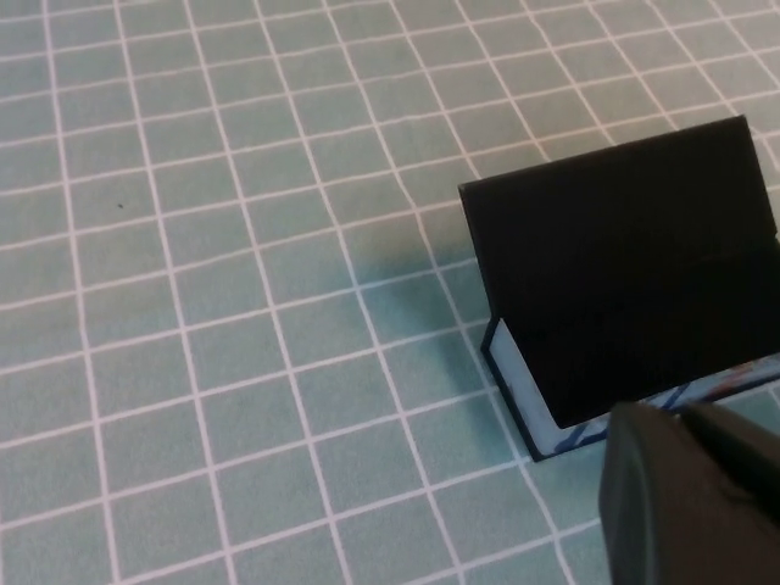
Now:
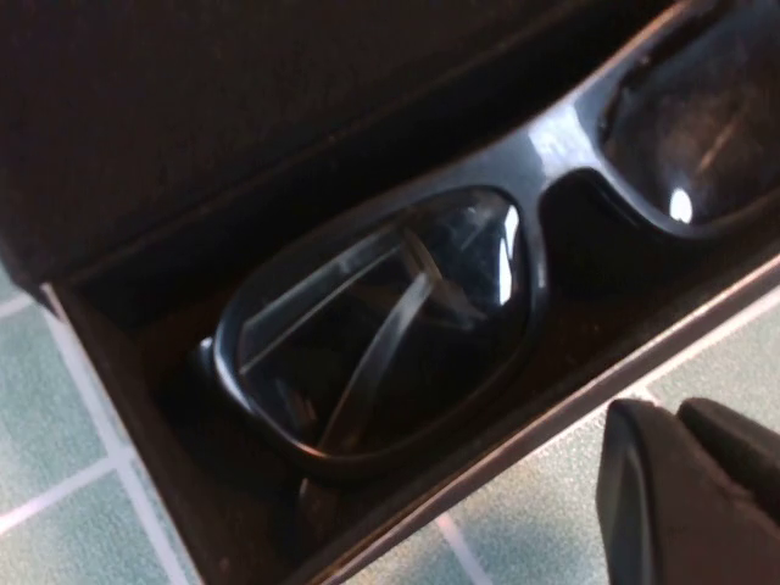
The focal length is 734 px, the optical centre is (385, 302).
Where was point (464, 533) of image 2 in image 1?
hidden
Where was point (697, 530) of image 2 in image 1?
on the gripper
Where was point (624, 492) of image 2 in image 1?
on the gripper
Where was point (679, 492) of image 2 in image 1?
on the gripper
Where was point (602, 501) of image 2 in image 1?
on the gripper
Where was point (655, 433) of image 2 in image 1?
on the gripper
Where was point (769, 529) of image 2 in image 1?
on the gripper
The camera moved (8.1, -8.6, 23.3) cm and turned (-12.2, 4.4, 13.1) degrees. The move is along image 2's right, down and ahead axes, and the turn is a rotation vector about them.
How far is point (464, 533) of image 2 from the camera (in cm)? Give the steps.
In image 1: hidden, so can't triangulate
Depth: about 14.8 cm
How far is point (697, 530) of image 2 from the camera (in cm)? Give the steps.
In image 1: it moves with the camera, so can't triangulate
Depth: about 7.6 cm
